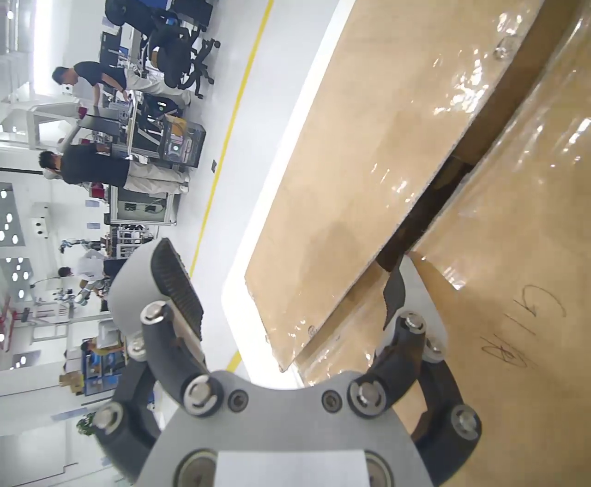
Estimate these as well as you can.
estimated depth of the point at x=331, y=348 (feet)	0.5
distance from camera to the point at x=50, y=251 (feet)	15.0
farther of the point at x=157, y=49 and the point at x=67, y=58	point at x=67, y=58
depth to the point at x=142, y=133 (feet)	8.2
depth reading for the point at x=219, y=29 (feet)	7.5
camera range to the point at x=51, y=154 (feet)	6.6
